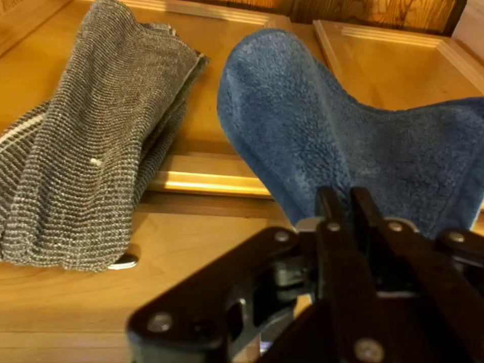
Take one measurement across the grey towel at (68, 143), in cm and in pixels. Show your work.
Physical span ~ 12.4 cm
Edges: (16, 121), (151, 179)
Span in the image = sqrt((151 - 16)**2 + (179 - 121)**2) = 147 px
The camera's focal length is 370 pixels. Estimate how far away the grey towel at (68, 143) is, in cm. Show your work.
Depth = focal length * physical span / span in the image = 370 * 12.4 / 147 = 31.2 cm
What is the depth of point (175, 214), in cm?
31.4
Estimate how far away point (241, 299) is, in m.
0.101
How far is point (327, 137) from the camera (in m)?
0.190
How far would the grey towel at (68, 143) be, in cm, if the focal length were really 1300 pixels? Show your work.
Depth = focal length * physical span / span in the image = 1300 * 12.4 / 147 = 109.7 cm
